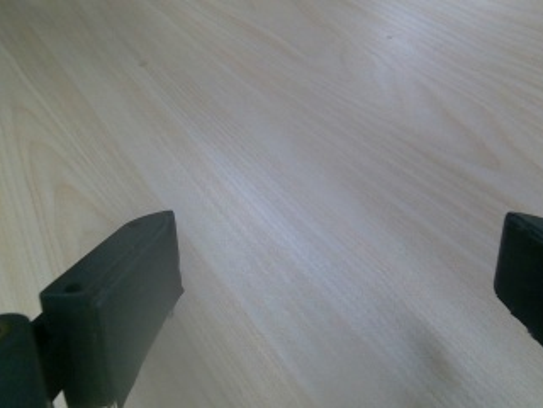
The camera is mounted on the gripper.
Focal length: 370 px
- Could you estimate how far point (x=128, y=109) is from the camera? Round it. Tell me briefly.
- The distance from the camera to point (x=128, y=109) is 22 centimetres.
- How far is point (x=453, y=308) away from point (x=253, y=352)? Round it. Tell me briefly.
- Between point (x=453, y=308) and point (x=253, y=352), the distance is 8 centimetres.
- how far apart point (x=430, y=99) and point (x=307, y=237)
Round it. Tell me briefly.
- Measured in 3D, the distance from point (x=430, y=99) to point (x=307, y=237) is 10 centimetres.
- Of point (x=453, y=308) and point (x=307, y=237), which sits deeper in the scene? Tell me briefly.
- Ranking point (x=453, y=308) and point (x=307, y=237) by depth, the farther comes out as point (x=307, y=237).
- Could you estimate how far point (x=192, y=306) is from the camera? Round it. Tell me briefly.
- Measured from the camera, point (x=192, y=306) is 15 centimetres away.
